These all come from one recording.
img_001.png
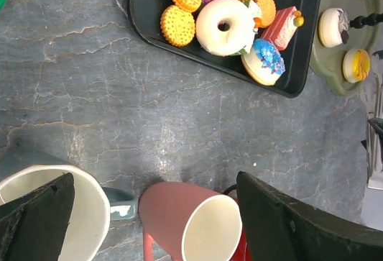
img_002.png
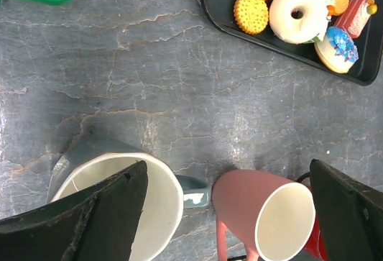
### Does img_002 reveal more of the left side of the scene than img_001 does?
yes

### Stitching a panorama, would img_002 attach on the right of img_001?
no

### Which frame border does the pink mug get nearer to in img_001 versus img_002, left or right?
left

